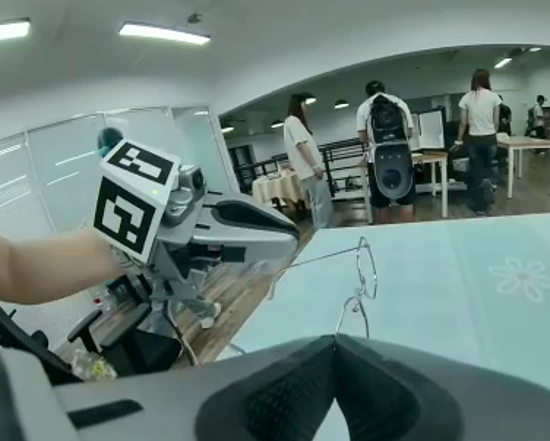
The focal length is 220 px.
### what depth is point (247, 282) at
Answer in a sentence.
I'd estimate 2.28m.

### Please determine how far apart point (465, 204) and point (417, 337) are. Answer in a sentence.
That's roughly 2.88m.

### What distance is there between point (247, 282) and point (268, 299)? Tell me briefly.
Around 1.81m.

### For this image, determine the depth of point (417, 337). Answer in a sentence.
The depth is 0.29m.

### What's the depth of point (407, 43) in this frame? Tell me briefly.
Around 2.27m.

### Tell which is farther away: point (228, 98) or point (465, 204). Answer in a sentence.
I'd go with point (228, 98).

